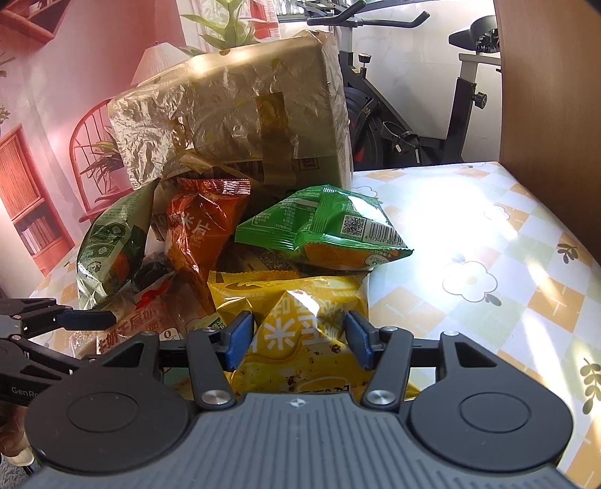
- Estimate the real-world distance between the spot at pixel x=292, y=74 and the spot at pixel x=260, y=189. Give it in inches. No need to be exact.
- 5 in
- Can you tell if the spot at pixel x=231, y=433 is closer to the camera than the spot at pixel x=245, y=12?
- yes
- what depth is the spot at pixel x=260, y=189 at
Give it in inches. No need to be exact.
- 11 in
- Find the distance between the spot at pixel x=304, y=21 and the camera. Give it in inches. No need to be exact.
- 43 in
